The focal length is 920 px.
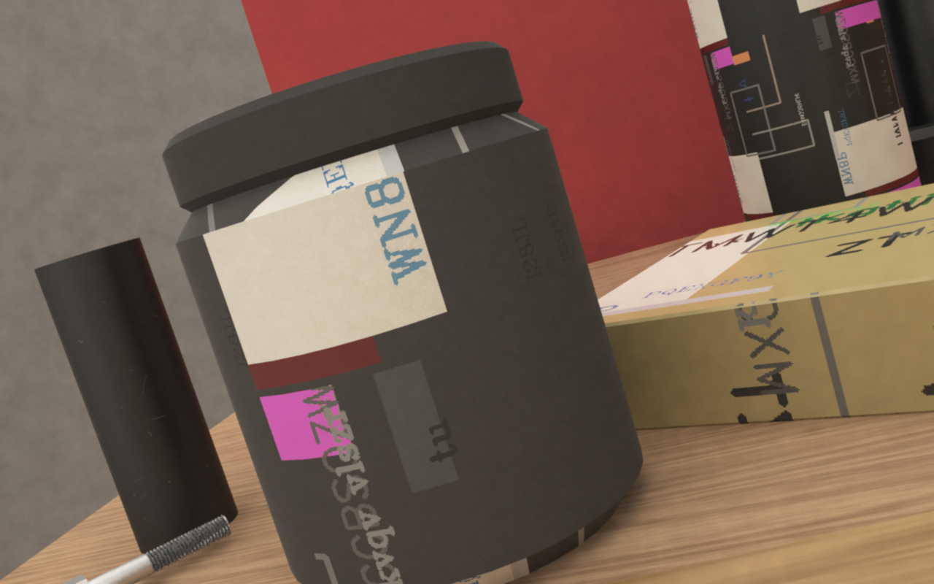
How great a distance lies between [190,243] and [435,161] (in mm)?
51

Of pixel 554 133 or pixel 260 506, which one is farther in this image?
pixel 554 133

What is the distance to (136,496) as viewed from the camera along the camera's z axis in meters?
0.258

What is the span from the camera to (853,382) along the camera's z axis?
203 millimetres

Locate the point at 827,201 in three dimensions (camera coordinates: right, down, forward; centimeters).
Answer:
(13.2, -3.3, 33.9)

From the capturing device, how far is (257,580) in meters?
0.219

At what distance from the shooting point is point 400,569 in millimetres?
173

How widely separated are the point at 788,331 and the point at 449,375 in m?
0.086

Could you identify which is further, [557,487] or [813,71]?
[813,71]

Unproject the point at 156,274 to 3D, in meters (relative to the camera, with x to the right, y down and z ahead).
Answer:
(-0.805, -0.046, 2.397)

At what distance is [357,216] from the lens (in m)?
0.162

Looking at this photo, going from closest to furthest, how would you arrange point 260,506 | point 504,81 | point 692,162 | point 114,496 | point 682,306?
point 504,81
point 682,306
point 260,506
point 692,162
point 114,496

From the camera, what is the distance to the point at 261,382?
0.176 m

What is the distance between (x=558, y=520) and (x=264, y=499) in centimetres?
13.4

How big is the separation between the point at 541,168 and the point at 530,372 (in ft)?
0.134

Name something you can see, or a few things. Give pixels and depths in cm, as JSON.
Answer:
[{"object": "jar", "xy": [406, 322], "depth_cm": 16.5}]

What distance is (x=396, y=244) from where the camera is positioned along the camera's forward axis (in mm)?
163

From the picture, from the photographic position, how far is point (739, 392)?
0.219m
